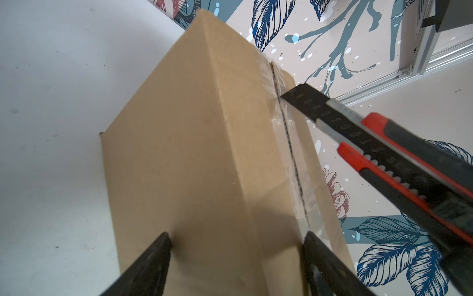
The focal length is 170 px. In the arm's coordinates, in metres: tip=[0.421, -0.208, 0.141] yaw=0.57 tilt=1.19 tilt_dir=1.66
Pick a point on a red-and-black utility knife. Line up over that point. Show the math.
Red-and-black utility knife: pixel (422, 178)
Going straight down, the gripper lands at: (234, 240)
Offset right in the image ≈ 0.042 m
Offset up in the image ≈ 0.024 m
Image right, in the arm's axes = (cos(yaw), sin(yaw)) = (cos(0.57), sin(0.57)) = (0.842, 0.540)
Image up, in the arm's axes = (-sin(yaw), cos(yaw)) = (-0.540, 0.842)
Move = offset right · image right + offset up · image up = 0.042 · (0.842, 0.540) + 0.024 · (-0.540, 0.842) = (0.022, 0.043) m
Target = tip + move = (0.421, -0.208) + (0.022, 0.043) = (0.443, -0.165) m
Length of the move = √(0.022² + 0.043²) = 0.048 m
Lined up before moving (within 0.02 m)? 0.048 ≥ 0.02, so no
